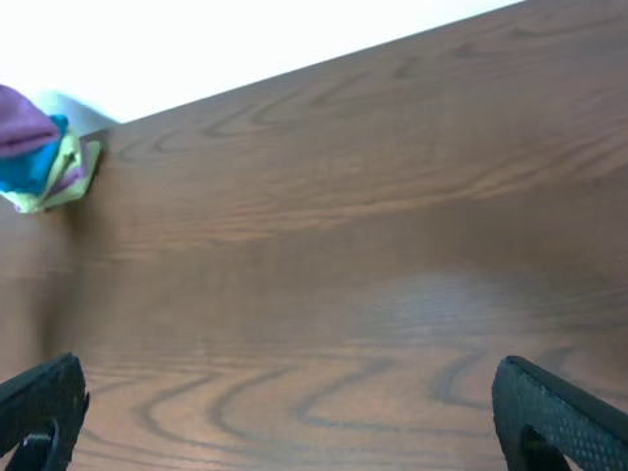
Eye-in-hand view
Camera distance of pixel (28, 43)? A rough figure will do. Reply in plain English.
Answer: I'd estimate 0.75m.
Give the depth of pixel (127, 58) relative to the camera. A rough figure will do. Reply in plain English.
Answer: It's 0.77m away.
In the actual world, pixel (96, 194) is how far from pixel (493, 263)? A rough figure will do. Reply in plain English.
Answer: Roughly 0.66m.
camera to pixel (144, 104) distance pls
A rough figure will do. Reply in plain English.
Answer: Roughly 0.86m.
